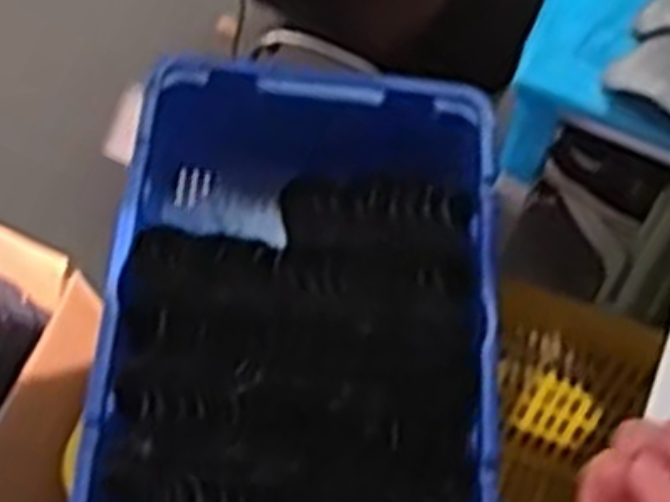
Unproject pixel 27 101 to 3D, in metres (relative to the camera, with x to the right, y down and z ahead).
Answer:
(-0.610, -0.296, 2.436)

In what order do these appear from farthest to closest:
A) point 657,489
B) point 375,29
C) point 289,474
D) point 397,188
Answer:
point 375,29 → point 397,188 → point 289,474 → point 657,489

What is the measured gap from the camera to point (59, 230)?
2.40m

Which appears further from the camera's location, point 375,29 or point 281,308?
point 375,29

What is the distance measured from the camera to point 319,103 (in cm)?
157.7

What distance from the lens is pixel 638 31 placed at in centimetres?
132.9

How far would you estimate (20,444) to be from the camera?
1411 mm

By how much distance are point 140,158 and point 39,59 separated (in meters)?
1.07

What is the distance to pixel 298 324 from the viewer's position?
137.4 centimetres

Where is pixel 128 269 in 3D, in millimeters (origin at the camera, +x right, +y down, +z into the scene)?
(-232, 21, 1376)

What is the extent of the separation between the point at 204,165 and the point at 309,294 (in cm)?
28.7

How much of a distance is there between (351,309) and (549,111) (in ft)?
1.02

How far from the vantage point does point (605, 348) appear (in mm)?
1646

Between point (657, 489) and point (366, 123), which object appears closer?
point (657, 489)

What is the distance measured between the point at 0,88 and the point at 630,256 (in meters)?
1.27

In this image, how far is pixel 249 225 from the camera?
1.59 meters

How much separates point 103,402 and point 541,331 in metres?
0.68

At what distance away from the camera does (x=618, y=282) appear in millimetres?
1982

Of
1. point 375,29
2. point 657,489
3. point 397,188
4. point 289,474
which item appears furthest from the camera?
point 375,29

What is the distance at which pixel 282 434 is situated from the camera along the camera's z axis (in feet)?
4.28

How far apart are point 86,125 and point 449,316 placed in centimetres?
126.2

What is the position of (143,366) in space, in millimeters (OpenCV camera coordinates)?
(-209, 127, 1337)

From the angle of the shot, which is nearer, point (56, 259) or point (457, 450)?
point (457, 450)
